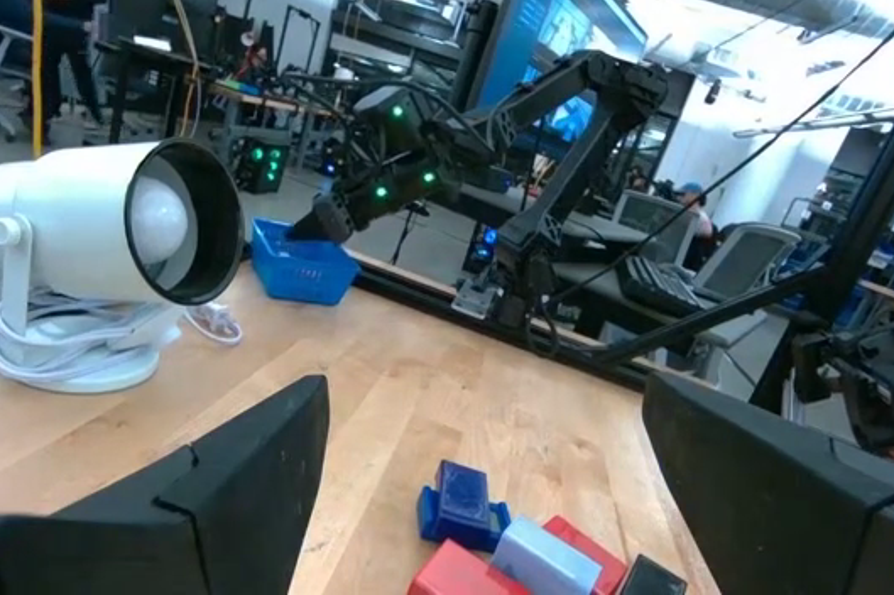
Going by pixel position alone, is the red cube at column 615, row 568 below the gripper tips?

Yes

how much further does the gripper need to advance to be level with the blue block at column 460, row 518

6.8 inches

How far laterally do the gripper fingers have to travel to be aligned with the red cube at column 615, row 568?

Right: 4.0 inches

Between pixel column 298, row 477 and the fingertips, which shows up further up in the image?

The fingertips

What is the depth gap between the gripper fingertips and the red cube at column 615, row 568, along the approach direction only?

6.4 inches

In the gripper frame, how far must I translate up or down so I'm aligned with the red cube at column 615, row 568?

Down: 8.6 inches

